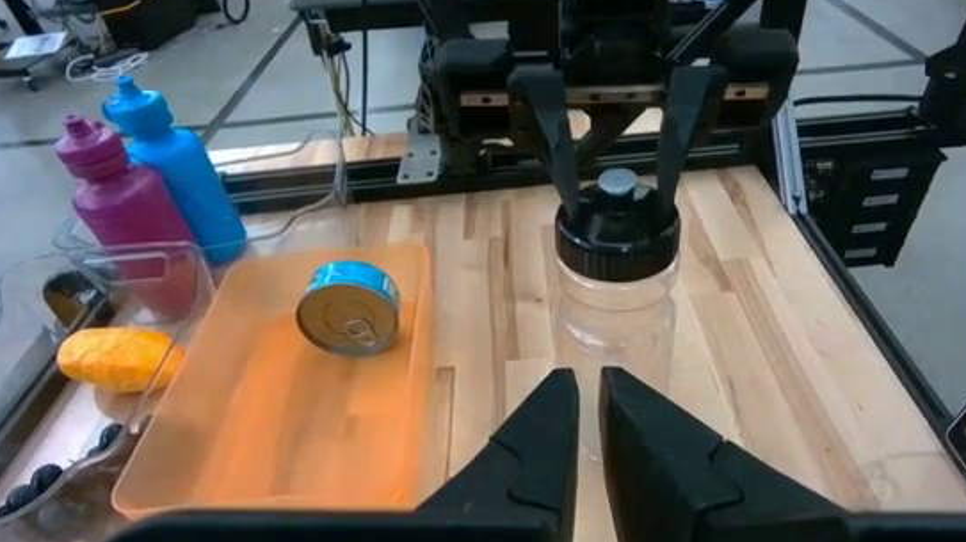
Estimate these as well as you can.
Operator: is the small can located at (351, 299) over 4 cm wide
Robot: Yes.
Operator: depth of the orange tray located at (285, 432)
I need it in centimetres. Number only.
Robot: 46.5
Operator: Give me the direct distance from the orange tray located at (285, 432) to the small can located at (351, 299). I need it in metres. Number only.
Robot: 0.120
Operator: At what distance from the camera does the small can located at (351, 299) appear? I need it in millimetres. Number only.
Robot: 481
